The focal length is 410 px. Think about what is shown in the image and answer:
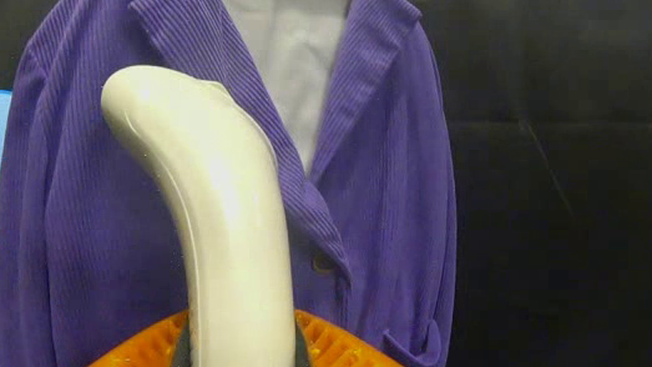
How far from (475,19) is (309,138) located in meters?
0.70

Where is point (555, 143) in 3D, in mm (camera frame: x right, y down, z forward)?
(424, -68, 662)

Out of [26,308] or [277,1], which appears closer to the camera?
[26,308]

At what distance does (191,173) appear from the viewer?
0.12 m

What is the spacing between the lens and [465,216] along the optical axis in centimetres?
80.6

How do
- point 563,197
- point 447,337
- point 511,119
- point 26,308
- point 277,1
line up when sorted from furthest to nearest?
point 511,119 > point 563,197 > point 447,337 > point 277,1 > point 26,308

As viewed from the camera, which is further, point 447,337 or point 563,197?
point 563,197

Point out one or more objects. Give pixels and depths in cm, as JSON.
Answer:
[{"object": "cream-white garment steamer", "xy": [229, 270], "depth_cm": 11.4}, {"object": "purple corduroy jacket", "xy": [92, 194], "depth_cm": 20.2}, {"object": "white shirt", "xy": [291, 32], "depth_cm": 29.1}]

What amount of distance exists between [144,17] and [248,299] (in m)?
0.19

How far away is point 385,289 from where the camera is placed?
31.7cm

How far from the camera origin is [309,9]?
30.0 cm

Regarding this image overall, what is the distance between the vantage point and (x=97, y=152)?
0.20m

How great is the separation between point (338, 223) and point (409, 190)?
0.08 m

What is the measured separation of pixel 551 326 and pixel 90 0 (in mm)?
857

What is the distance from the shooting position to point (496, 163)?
2.482 ft

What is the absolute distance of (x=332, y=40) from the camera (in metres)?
0.31

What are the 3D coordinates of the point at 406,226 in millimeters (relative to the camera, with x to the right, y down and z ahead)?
(69, 42, 338)

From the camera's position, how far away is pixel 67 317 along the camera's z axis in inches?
7.41
